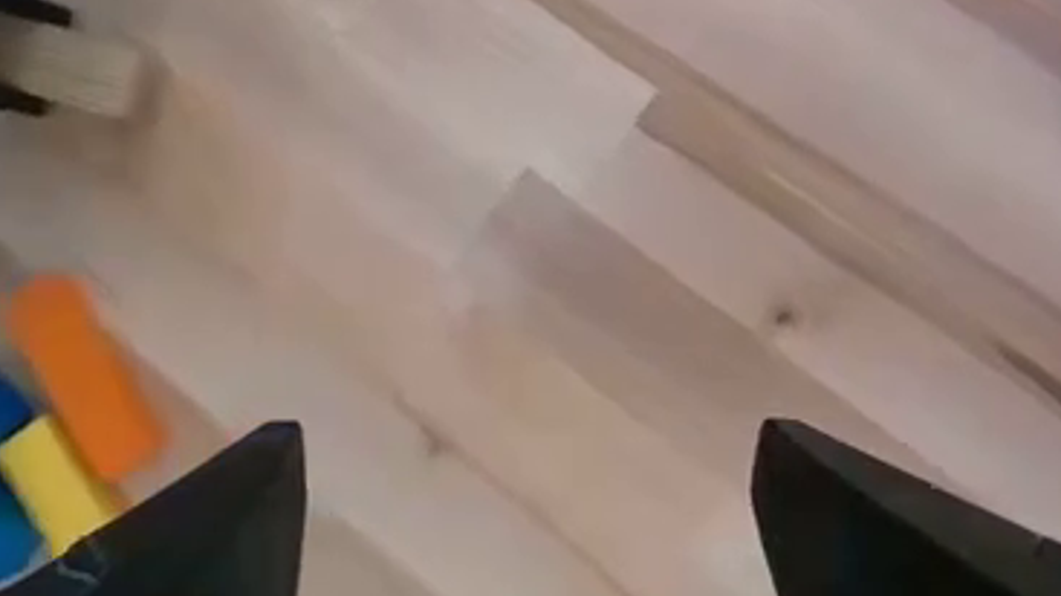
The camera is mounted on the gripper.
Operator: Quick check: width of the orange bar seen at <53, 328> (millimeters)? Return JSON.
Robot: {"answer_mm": 30}
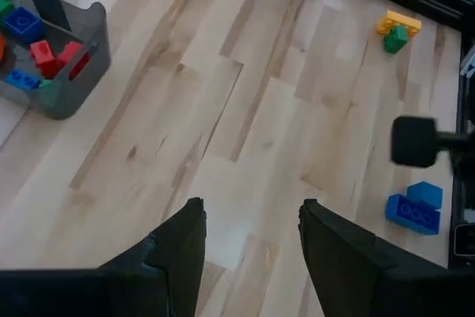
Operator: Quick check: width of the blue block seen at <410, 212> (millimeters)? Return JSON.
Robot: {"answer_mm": 37}
